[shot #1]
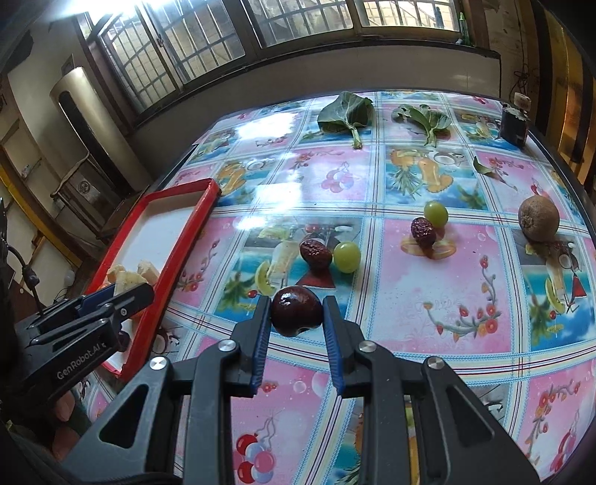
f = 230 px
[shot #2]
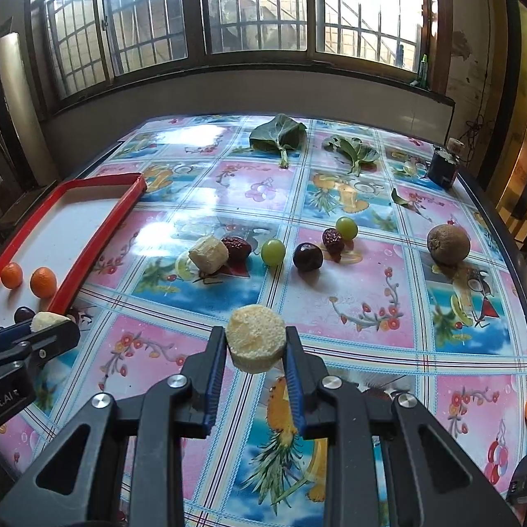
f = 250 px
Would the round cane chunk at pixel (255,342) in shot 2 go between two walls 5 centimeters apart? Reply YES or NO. YES.
